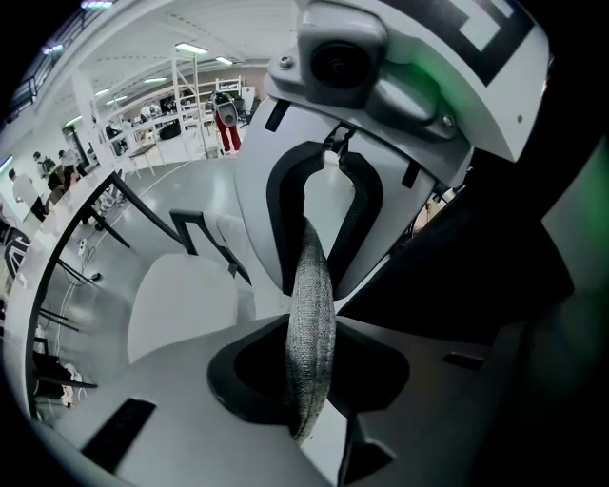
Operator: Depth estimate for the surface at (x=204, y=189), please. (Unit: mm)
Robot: about 1403 mm
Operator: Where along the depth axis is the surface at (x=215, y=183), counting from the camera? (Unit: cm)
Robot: about 150.2 cm
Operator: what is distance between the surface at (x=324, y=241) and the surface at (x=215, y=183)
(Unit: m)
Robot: about 1.466 m
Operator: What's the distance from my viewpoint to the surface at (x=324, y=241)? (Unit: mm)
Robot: about 1240 mm
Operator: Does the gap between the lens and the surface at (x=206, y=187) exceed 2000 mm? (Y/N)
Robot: N
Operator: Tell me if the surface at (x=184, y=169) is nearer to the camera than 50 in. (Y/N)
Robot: N
